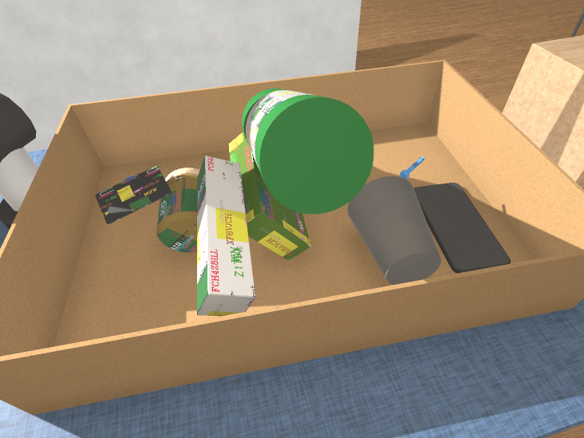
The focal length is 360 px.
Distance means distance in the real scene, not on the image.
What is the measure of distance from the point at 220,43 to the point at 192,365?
2.629ft

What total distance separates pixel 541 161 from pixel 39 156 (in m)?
0.80

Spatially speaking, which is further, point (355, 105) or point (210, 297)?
point (355, 105)

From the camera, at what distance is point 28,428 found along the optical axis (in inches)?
14.06

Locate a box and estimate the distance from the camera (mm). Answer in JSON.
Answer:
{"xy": [222, 241], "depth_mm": 354}

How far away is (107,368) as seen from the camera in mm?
320

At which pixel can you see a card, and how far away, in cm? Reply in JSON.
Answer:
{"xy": [132, 195], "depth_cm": 46.5}

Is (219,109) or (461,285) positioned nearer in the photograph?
(461,285)

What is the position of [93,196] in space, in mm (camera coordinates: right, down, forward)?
(-312, -35, 570)

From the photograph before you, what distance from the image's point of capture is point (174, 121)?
59.0 cm

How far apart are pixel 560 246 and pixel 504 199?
0.10 meters

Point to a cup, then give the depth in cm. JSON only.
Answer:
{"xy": [395, 230], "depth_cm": 40.2}

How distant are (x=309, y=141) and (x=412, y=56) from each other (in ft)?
7.61

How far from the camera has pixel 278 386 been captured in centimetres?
37.3

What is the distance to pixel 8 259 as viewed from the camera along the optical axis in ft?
1.18

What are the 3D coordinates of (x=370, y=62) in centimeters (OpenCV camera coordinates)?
(48.2, -95.9, 220.2)

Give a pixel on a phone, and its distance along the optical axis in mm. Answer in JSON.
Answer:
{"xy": [459, 228], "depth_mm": 491}

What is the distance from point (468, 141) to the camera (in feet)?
1.84

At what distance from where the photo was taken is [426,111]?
0.66 metres

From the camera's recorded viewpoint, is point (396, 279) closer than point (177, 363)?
No

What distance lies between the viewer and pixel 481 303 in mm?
362
